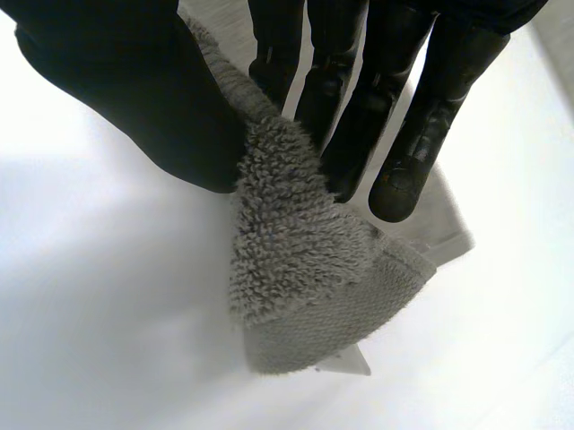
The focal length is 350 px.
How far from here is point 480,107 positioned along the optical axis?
1.449 ft

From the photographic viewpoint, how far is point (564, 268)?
17.88 inches

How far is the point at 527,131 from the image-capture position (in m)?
0.483

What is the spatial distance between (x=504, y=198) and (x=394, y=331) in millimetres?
231

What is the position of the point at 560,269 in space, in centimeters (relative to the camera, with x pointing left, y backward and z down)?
(-35.5, -45.0, 7.4)

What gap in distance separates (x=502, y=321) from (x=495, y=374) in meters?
0.059

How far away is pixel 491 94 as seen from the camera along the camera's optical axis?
46.2 cm

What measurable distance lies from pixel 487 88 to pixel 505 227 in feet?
0.609

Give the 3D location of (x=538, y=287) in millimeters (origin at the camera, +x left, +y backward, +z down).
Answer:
(-313, -429, 92)

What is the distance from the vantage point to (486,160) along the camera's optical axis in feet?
1.403

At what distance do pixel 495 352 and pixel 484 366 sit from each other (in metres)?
0.022

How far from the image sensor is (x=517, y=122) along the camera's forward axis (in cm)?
47.7

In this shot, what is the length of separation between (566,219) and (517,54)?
26.0cm

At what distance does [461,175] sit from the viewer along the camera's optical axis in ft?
1.337

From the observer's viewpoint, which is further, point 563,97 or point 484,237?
point 563,97

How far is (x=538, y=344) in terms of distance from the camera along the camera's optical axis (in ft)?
1.349

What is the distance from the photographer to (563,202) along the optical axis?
47.9 centimetres

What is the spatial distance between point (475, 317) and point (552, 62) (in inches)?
18.89

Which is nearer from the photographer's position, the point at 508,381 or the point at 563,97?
the point at 508,381

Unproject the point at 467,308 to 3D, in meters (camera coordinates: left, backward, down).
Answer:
(-0.200, -0.381, 0.105)
